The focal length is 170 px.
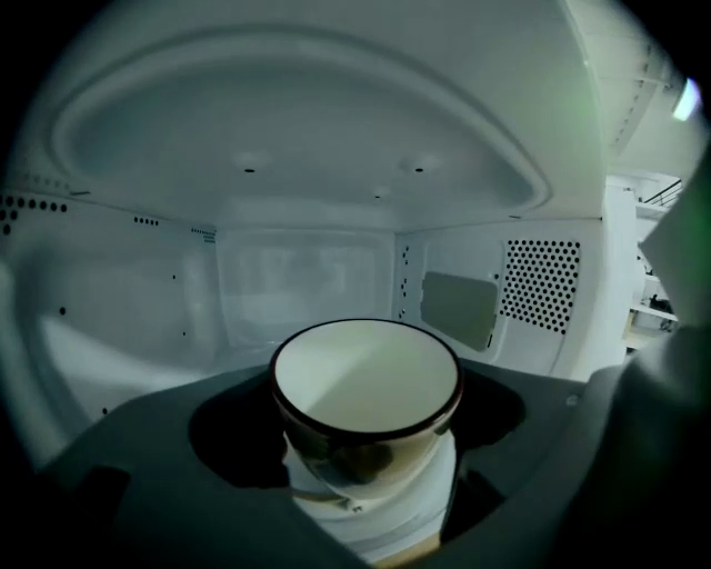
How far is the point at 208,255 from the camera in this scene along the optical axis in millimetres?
175

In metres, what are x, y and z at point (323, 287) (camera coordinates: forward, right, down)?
(0.260, -0.055, 0.006)

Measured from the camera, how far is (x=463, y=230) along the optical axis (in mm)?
160

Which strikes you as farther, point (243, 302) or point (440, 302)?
point (243, 302)

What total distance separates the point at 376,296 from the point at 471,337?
0.17 meters

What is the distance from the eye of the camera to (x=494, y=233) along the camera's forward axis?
4.93 inches

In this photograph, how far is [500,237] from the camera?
0.12 m

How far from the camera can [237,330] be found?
0.21 metres

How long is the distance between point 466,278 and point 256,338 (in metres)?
0.29

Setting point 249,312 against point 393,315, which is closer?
point 249,312

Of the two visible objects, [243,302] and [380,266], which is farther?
[380,266]

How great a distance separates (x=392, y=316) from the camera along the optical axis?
0.977 ft

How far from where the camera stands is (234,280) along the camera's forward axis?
21.0 centimetres

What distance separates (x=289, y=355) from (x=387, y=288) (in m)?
0.23

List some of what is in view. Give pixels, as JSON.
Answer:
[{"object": "cream cup", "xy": [367, 383]}]

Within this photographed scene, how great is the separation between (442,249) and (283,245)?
0.22 metres

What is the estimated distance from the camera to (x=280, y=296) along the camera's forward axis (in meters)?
0.24

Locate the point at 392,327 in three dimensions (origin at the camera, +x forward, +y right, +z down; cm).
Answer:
(10.5, 2.2, 2.8)
